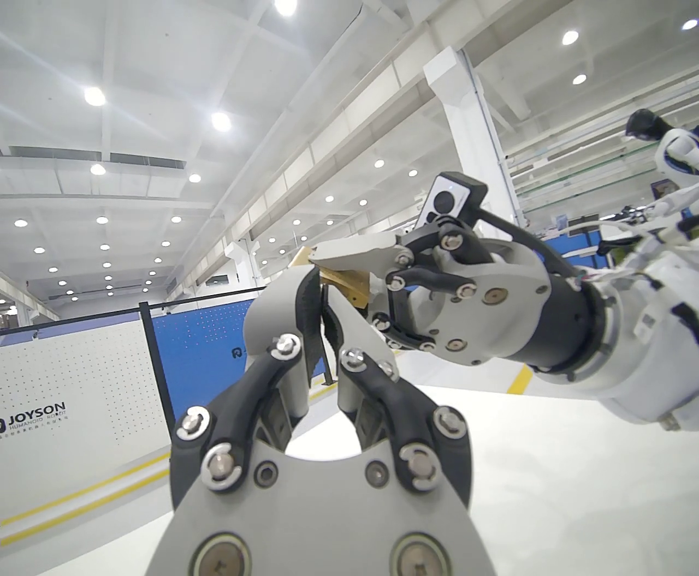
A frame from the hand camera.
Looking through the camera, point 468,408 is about 494 mm away.
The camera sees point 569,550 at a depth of 207 mm.
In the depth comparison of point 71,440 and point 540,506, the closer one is point 540,506.
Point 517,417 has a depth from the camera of 433 mm.
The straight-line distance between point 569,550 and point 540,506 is 56 mm.
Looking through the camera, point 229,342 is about 2194 mm away.
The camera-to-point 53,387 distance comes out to 1467 mm.
